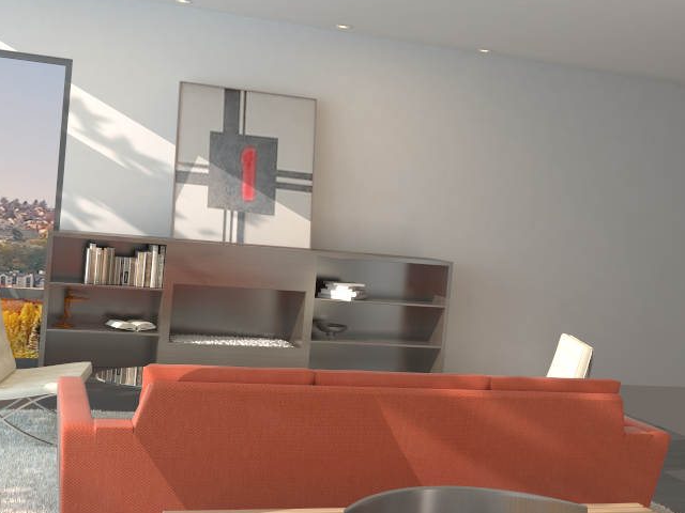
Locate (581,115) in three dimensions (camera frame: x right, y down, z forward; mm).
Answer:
(2387, -1404, 9397)

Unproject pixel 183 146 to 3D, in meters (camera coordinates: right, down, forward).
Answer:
(-1.33, -0.92, 8.03)

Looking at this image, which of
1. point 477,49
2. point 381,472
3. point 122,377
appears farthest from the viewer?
point 477,49

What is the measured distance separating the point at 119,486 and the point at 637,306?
7.33m

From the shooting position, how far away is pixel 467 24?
779cm

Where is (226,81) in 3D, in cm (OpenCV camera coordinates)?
(-101, -153, 832)

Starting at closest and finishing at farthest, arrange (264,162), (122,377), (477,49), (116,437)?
(116,437), (122,377), (264,162), (477,49)

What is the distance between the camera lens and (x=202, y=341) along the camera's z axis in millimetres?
7735

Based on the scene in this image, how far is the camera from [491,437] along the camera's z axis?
3.92 meters

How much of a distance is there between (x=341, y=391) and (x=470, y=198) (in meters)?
5.66

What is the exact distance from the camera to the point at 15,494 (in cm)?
449

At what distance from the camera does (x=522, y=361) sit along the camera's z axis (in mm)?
9375

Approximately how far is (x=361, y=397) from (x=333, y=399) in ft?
0.37

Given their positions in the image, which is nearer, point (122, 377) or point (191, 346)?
point (122, 377)

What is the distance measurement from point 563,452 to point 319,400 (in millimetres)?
1143

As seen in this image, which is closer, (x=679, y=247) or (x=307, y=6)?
(x=307, y=6)

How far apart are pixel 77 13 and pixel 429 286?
12.6ft

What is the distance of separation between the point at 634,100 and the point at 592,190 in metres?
1.03

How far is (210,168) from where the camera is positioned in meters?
8.07

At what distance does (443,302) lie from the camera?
839 cm

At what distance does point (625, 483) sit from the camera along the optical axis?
4.19 metres

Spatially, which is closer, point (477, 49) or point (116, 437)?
point (116, 437)

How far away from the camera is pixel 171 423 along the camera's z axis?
3.51 metres
